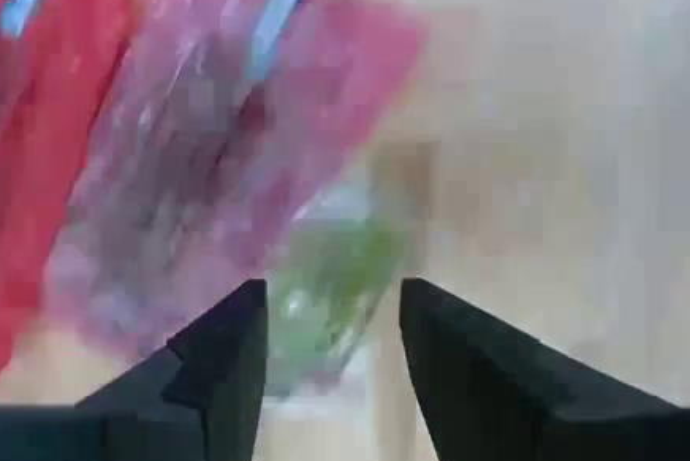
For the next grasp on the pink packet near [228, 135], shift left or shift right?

Left

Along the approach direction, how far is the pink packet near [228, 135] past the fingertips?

2.3 centimetres

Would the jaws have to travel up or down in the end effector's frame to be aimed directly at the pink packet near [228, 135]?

Up

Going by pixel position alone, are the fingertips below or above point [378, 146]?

Below

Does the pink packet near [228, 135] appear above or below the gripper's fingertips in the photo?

Above

